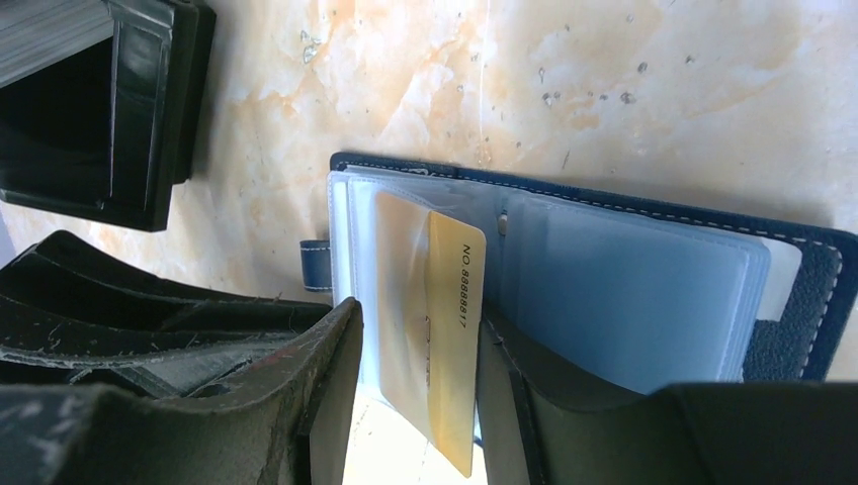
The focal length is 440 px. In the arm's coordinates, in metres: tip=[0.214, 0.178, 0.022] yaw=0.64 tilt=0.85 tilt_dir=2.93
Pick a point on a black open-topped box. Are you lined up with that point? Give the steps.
Black open-topped box: at (105, 176)
Spot straight below the gripper: (417, 305)
Error right in the image ~ -0.185 m
Error up in the image ~ 0.033 m
Image right, in the arm's axes = (cos(yaw), sin(yaw)) = (cos(0.64), sin(0.64)) = (0.802, 0.597)
Image up, in the arm's axes = (-sin(yaw), cos(yaw)) = (-0.597, 0.802)
Move = error right * image right + error up * image up = -0.185 * (0.802, 0.597) + 0.033 * (-0.597, 0.802) = (-0.168, -0.084) m
New position = tip + move = (0.214, 0.178) + (-0.168, -0.084) = (0.046, 0.094) m
Distance to move = sqrt((-0.168)**2 + (-0.084)**2) = 0.188 m
Lined up (within 0.02 m)? 0.188 >= 0.02, so no
